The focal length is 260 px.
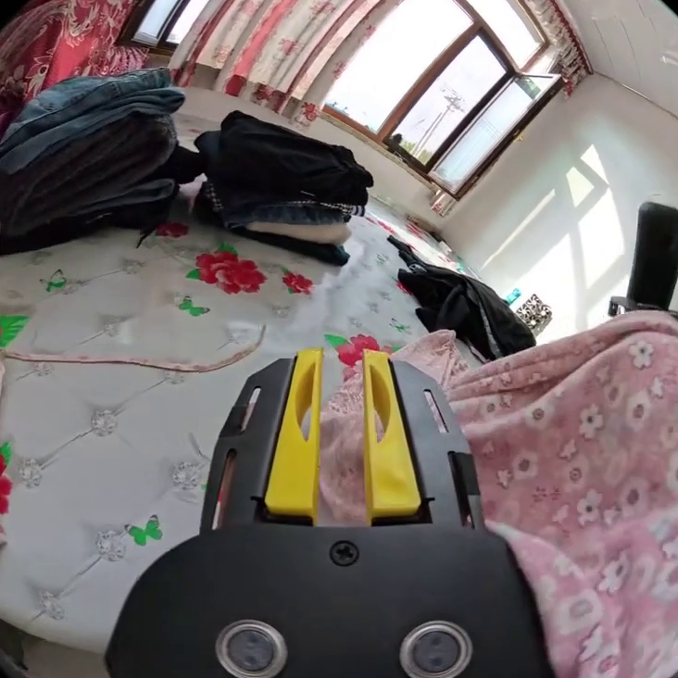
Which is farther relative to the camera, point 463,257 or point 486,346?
point 463,257

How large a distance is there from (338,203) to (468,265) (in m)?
2.350

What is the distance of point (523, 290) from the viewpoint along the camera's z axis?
208.8 centimetres

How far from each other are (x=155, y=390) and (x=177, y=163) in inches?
19.67

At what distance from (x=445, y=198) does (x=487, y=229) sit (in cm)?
55.0

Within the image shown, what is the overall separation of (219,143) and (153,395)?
0.588 meters

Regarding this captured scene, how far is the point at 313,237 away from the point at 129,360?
609mm

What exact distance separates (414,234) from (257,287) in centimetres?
186.0

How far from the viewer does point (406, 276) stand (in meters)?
1.083

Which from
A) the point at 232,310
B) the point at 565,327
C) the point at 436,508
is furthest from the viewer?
the point at 565,327

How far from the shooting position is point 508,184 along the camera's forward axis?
2052 millimetres

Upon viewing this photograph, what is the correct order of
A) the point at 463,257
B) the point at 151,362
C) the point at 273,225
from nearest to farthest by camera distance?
1. the point at 151,362
2. the point at 273,225
3. the point at 463,257

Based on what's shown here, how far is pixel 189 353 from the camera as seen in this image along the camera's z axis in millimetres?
382

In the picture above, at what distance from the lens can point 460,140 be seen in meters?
2.096

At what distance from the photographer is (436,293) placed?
3.363 ft

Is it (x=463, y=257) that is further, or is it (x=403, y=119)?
(x=463, y=257)

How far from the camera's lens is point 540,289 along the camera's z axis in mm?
1963

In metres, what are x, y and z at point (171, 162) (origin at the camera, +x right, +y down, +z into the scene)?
(-0.374, -0.394, 0.435)

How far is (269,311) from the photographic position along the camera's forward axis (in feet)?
1.788

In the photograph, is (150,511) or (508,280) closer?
(150,511)

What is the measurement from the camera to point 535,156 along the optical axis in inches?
69.66

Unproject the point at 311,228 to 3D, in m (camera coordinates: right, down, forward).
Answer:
(-0.082, -0.326, 0.730)

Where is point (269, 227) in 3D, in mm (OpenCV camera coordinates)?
(-196, -311, 679)
